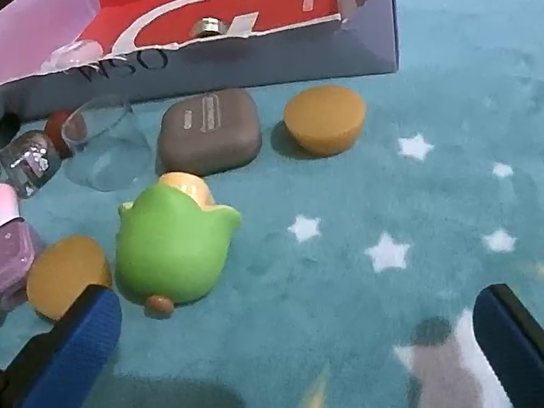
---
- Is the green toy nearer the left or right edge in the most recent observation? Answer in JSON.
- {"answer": "left"}
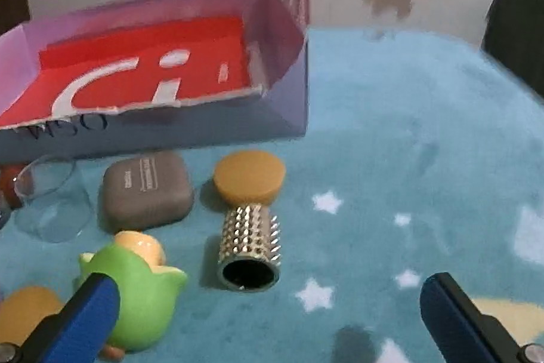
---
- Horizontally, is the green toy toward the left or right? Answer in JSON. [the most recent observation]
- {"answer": "left"}
